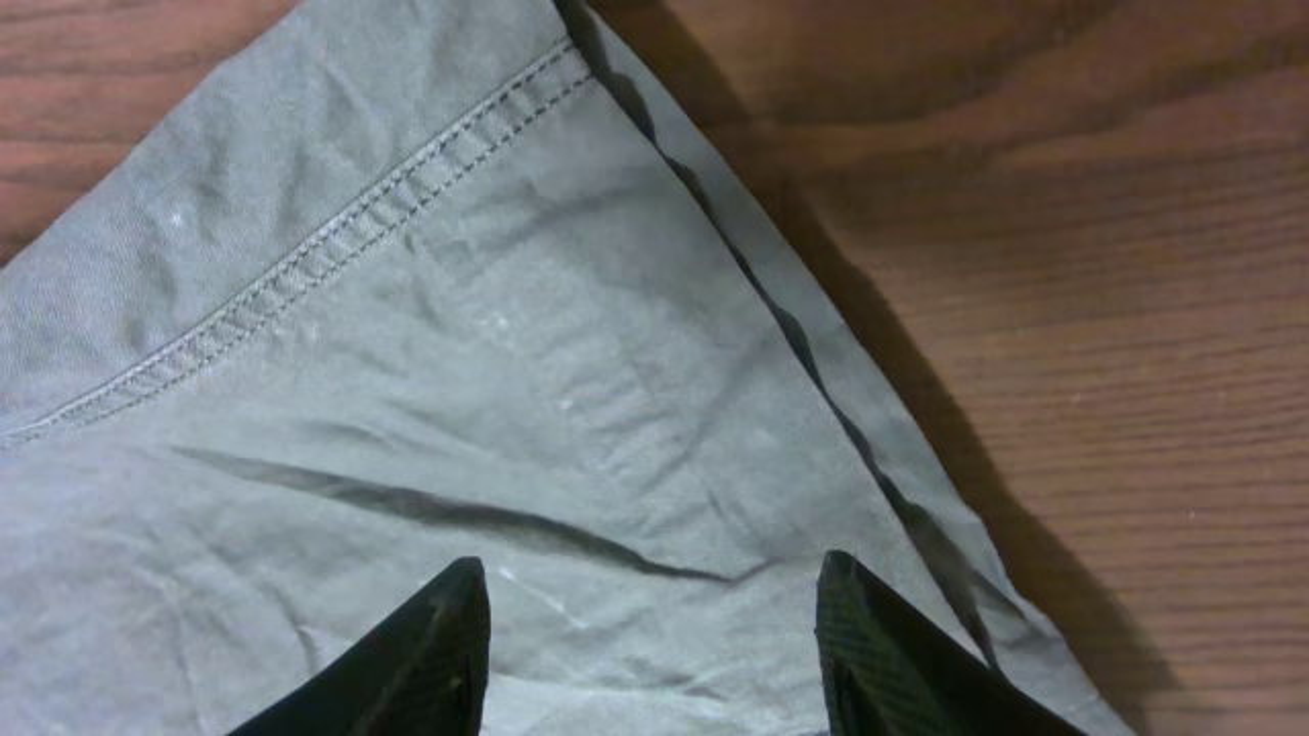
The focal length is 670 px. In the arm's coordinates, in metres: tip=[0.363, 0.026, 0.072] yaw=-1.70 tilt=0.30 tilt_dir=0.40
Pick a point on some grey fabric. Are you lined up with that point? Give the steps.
Grey fabric: pixel (401, 340)
Where the gripper would land: (697, 444)
Gap right in the picture ~ -0.082 m
Gap up in the picture ~ 0.026 m
Picture right, in the arm's axes = (cos(yaw), sin(yaw)) = (cos(-1.70), sin(-1.70)) = (-0.129, -0.992)
Picture up, in the arm's axes = (-sin(yaw), cos(yaw)) = (0.992, -0.129)
Move = gap right * picture right + gap up * picture up = -0.082 * (-0.129, -0.992) + 0.026 * (0.992, -0.129) = (0.036, 0.078) m
New position = tip + move = (0.363, 0.026) + (0.036, 0.078) = (0.399, 0.104) m
Length of the move = sqrt(0.036**2 + 0.078**2) = 0.086 m
Lined up (within 0.02 m)? 0.086 >= 0.02, so no
